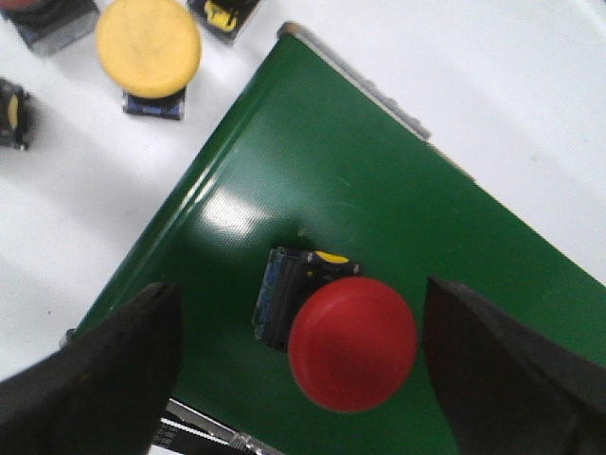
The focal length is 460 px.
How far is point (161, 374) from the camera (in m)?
0.105
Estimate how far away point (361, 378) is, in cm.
14.4
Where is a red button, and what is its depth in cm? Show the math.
Position in the image: (352, 343)
Endpoints: (353, 277), (353, 410)
Apparent size = 410 − 277 = 133 px
Actual size ≈ 4.1 cm
Depth = focal length × actual size / apparent size = 460 × 4.1 / 133 = 14.2 cm
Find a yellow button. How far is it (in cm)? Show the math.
Position in the image: (148, 38)
Endpoints: (98, 49), (200, 49)
Apparent size = 200 − 98 = 102 px
Actual size ≈ 3.7 cm
Depth = focal length × actual size / apparent size = 460 × 3.7 / 102 = 16.7 cm
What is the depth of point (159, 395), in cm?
10.4
